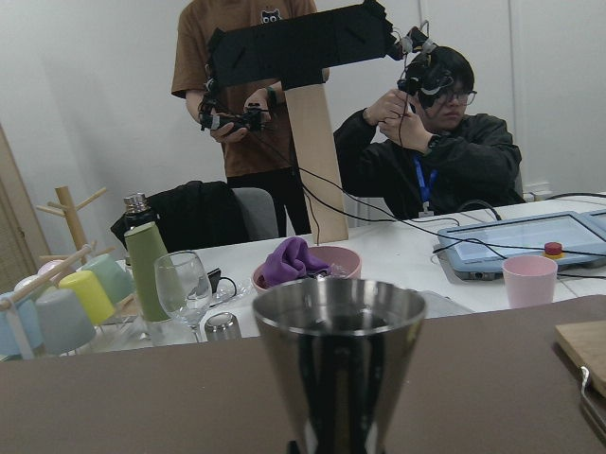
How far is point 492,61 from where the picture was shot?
2.26 metres

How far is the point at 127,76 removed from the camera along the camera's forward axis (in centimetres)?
236.6

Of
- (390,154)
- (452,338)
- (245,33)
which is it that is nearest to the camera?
(452,338)

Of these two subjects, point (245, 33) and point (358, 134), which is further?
point (358, 134)

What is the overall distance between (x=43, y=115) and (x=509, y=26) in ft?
8.26

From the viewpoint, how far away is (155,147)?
248.3 centimetres

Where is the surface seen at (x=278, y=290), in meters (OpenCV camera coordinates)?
(-0.014, 0.035, 0.252)

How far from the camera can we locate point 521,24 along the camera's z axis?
219.0 centimetres

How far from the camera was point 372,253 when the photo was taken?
3.406ft

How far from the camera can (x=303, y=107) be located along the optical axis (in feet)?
3.50

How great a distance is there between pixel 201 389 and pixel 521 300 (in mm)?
482

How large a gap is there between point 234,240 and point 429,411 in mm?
1030

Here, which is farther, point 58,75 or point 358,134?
point 58,75

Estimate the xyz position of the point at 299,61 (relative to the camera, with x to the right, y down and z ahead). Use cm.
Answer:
(-0.9, -39.2, 103.0)

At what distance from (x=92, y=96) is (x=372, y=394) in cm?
263.1

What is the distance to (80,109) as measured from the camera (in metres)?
2.42

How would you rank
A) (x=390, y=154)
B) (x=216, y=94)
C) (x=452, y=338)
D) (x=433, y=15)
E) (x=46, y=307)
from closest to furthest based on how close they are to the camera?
(x=452, y=338) < (x=46, y=307) < (x=216, y=94) < (x=390, y=154) < (x=433, y=15)

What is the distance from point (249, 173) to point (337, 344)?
56.54 inches

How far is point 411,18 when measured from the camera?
221.1 cm

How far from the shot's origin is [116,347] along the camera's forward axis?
0.81m

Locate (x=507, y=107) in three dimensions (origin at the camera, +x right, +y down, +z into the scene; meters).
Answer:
(1.079, -0.646, 2.322)

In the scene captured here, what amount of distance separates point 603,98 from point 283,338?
2.70m

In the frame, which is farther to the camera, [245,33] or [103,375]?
[245,33]
